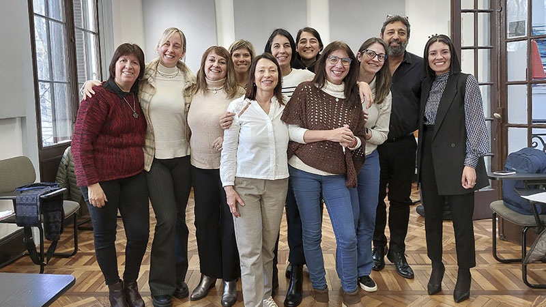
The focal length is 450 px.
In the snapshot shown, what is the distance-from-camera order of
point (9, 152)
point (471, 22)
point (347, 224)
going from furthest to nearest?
point (471, 22) → point (9, 152) → point (347, 224)

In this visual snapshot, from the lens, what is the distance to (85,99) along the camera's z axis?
2.38 metres

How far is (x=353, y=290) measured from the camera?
8.28 ft

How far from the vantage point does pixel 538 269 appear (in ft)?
10.6

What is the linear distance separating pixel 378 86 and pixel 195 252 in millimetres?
2097

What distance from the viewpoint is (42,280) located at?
1.36 meters

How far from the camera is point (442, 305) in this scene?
2.68 meters

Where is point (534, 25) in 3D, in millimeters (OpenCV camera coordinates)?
(2339, -1144, 4027)

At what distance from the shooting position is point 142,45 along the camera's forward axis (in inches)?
261

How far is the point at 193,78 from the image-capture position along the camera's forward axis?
8.91ft

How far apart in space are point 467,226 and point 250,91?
59.0 inches

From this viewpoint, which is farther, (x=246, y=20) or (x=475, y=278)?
(x=246, y=20)

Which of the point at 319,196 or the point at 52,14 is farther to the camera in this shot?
the point at 52,14

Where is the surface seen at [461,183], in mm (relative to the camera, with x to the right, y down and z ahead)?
(1078, 170, 2584)

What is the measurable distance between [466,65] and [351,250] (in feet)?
9.66

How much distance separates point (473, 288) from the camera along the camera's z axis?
2.91 metres

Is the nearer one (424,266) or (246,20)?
(424,266)

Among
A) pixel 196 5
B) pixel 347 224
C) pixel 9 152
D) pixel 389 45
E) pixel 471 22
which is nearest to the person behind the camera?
pixel 347 224

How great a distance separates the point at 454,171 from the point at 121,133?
6.20 ft

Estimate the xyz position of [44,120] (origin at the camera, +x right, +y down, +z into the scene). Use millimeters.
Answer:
(-2293, -333, 4527)

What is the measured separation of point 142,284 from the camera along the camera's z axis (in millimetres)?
3090

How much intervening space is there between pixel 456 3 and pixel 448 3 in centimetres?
253

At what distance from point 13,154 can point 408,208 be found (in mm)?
3197
